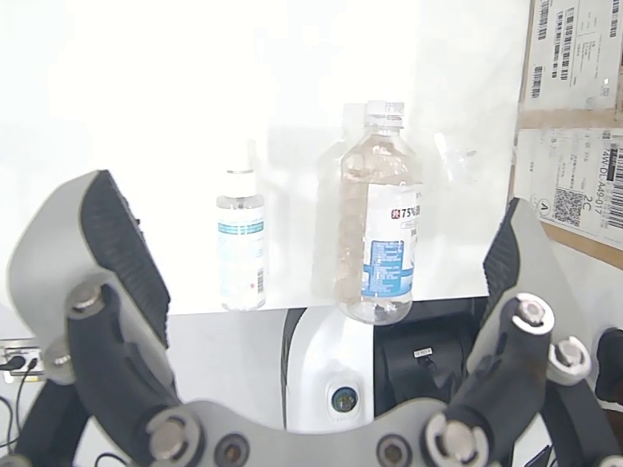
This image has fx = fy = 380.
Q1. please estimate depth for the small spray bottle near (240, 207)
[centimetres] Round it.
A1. 30 cm.

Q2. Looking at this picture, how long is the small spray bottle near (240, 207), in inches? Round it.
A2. 5 in.

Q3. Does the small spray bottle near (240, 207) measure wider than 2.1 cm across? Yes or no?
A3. Yes.

